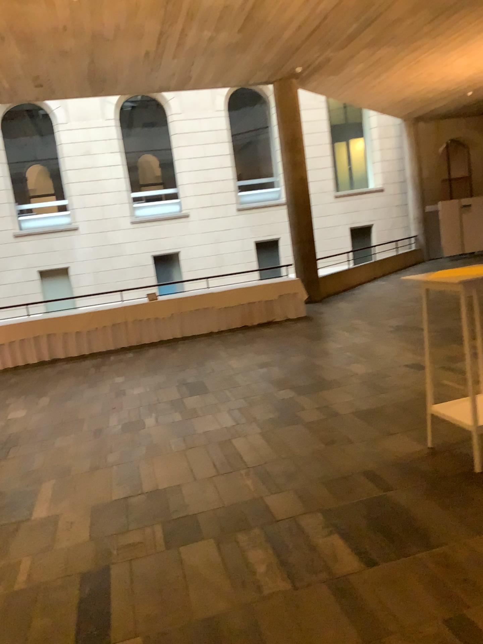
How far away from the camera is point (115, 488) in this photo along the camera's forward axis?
3621mm

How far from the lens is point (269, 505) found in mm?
3105

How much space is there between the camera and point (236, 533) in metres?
2.86

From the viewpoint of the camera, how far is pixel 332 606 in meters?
2.22

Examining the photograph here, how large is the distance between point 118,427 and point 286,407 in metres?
1.54

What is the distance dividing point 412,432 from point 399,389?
93cm

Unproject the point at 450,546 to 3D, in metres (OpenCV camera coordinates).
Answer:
(0.98, 1.08, 2.50)

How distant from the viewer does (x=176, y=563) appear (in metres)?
2.66

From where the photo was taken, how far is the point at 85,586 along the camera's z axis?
259 cm

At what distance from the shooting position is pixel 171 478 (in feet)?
12.0

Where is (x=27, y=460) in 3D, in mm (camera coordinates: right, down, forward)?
(-1733, 1185, 4352)

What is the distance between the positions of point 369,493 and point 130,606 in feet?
4.74

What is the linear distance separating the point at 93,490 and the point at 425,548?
85.8 inches

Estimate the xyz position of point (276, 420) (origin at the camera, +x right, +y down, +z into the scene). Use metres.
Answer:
(0.31, 0.89, 4.50)

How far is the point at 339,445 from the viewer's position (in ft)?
12.5

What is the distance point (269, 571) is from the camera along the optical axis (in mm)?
2506
